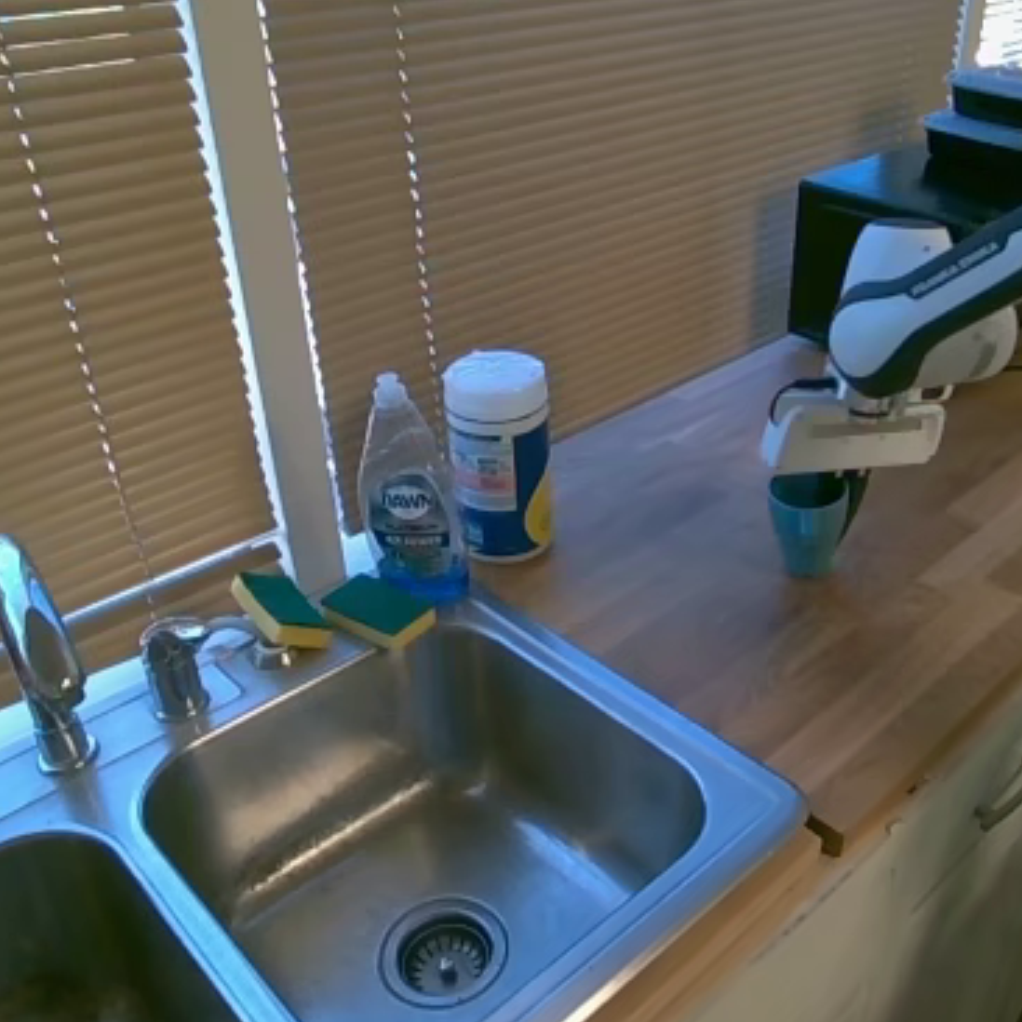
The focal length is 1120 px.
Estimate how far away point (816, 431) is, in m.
1.10
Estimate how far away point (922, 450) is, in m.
1.16
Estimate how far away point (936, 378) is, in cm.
95.6
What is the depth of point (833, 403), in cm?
108.8
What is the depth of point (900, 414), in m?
1.12
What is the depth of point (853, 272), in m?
1.05
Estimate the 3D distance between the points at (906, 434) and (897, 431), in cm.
1.2
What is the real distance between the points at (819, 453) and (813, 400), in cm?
5.6
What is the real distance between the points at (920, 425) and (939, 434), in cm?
2.5
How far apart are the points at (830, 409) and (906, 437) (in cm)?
10.7
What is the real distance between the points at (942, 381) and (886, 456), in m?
0.19
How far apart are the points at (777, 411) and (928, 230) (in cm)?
21.4
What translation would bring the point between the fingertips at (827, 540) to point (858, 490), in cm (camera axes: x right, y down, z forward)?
2.4, -5.4, -3.5
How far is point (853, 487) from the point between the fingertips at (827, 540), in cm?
7.1
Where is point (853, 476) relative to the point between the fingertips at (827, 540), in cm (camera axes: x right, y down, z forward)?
1.6, -6.8, -4.7
